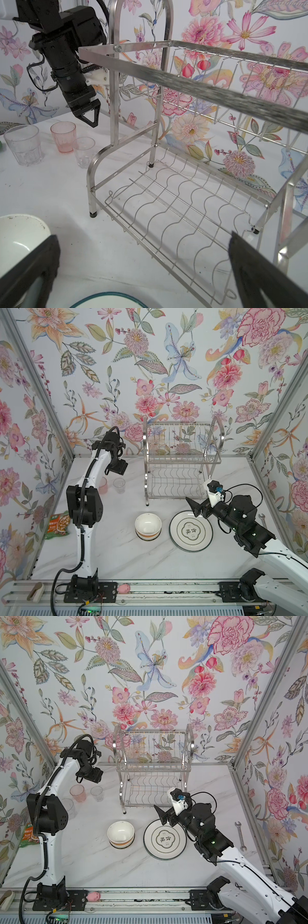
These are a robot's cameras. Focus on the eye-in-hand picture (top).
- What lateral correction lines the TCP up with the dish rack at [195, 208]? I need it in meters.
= right: 0.143
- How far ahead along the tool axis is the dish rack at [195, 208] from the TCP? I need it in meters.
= 0.268
